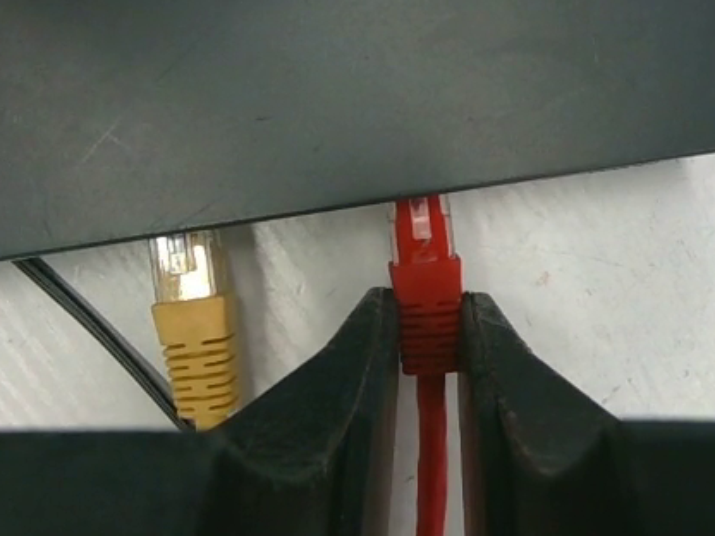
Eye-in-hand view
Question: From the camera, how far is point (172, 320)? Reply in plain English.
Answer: Looking through the camera, point (172, 320) is about 14.5 centimeters away.

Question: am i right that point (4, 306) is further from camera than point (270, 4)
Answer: Yes.

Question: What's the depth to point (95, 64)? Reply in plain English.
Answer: The distance from the camera to point (95, 64) is 12.9 centimeters.

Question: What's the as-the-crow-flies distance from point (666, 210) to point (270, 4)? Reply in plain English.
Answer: A string stretched from point (666, 210) to point (270, 4) would measure 9.0 centimeters.

